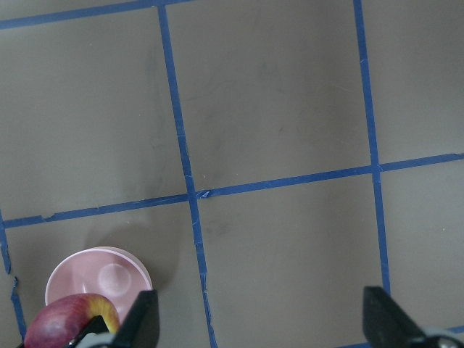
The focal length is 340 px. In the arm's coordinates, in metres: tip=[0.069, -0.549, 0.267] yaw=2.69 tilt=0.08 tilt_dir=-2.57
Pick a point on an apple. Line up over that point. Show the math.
Apple: pixel (60, 320)
Going straight down, the gripper lands at: (236, 212)
Error right in the image ≈ -0.157 m
Error up in the image ≈ -0.066 m
Image right, in the arm's axes = (cos(yaw), sin(yaw)) = (cos(2.69), sin(2.69)) = (-0.900, 0.436)
Image up, in the arm's axes = (-sin(yaw), cos(yaw)) = (-0.436, -0.900)
Move = error right · image right + error up · image up = -0.157 · (-0.900, 0.436) + (-0.066) · (-0.436, -0.900) = (0.170, -0.009) m
Target = tip + move = (0.069, -0.549) + (0.170, -0.009) = (0.239, -0.558) m
Distance to move = √(0.170² + (-0.009)²) = 0.170 m
Lined up before moving (within 0.02 m)? 0.170 ≥ 0.02, so no
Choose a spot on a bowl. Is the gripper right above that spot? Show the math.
Bowl: pixel (110, 272)
Going straight down, the gripper lands at: (236, 212)
Error right in the image ≈ -0.165 m
Error up in the image ≈ -0.073 m
Image right, in the arm's axes = (cos(yaw), sin(yaw)) = (cos(2.69), sin(2.69)) = (-0.900, 0.436)
Image up, in the arm's axes = (-sin(yaw), cos(yaw)) = (-0.436, -0.900)
Move = error right · image right + error up · image up = -0.165 · (-0.900, 0.436) + (-0.073) · (-0.436, -0.900) = (0.180, -0.006) m
Target = tip + move = (0.069, -0.549) + (0.180, -0.006) = (0.249, -0.555) m
Distance to move = √(0.180² + (-0.006)²) = 0.180 m
Lined up (within 0.02 m)? 0.180 ≥ 0.02, so no
